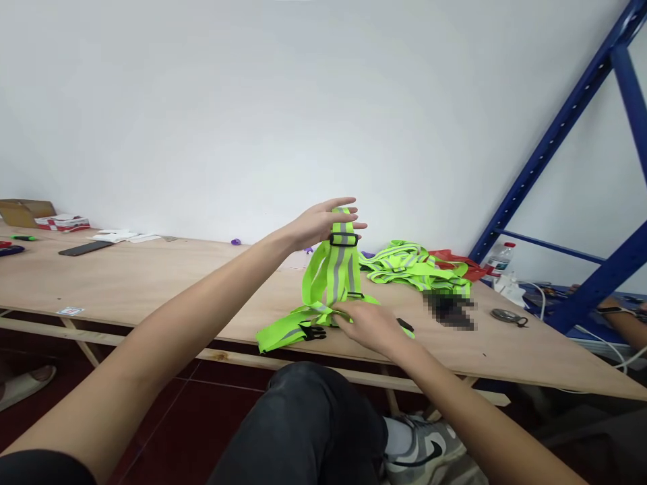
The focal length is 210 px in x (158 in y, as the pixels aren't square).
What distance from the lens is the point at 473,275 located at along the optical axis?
3.043 ft

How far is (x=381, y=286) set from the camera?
0.749 meters

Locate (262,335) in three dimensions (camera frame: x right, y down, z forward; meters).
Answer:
(-0.110, 0.219, 0.363)

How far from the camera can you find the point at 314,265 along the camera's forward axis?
1.284ft

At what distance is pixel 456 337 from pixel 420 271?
11.67 inches

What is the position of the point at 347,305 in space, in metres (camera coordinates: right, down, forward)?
(0.037, 0.139, 0.359)

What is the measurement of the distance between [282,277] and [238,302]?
1.503 feet

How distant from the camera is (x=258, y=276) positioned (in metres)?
0.249

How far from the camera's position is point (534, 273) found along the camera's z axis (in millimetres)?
1185

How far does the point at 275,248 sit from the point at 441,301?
599 mm

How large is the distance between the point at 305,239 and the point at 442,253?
0.894 metres

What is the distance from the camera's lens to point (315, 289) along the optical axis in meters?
0.411

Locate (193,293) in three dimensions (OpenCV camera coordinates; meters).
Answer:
(-0.139, 0.072, 0.205)

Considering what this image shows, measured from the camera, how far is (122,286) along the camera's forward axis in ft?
1.696

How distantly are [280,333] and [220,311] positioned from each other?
18.8 centimetres

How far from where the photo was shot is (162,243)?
2.735 ft

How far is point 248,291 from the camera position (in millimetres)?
245
